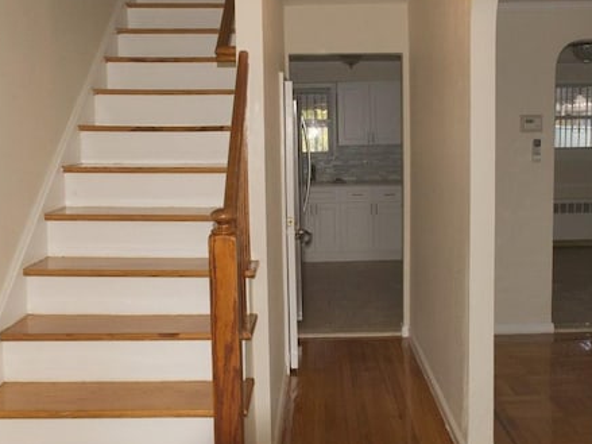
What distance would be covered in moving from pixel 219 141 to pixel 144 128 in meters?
0.39

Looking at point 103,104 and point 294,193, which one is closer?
point 103,104

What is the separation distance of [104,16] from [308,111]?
4.31 meters

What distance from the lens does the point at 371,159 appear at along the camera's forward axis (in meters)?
7.83

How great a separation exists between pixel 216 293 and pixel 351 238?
5.47 m

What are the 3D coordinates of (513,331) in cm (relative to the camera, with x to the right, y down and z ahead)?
(163, 82, 447)

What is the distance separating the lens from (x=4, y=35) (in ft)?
7.76

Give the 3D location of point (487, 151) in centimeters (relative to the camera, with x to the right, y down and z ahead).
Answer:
(82, -30, 252)

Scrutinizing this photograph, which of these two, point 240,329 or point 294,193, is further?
point 294,193

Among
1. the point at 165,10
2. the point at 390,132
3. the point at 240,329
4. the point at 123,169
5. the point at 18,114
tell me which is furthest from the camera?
the point at 390,132

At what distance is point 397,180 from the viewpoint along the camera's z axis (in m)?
7.40

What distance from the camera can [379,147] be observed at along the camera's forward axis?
25.5ft

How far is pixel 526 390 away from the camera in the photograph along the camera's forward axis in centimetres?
348

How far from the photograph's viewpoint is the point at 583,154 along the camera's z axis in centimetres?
790

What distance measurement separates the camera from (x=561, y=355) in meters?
4.00

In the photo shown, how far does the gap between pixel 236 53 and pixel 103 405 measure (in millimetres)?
1466

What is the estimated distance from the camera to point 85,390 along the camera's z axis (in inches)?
90.6

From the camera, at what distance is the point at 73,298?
2582 mm

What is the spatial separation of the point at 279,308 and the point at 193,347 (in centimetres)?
112

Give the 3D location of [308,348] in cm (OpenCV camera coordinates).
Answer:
(9, 90, 431)

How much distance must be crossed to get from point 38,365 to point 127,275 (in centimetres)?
46

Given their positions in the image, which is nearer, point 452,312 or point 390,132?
point 452,312

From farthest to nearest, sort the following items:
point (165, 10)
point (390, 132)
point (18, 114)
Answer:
point (390, 132) → point (165, 10) → point (18, 114)
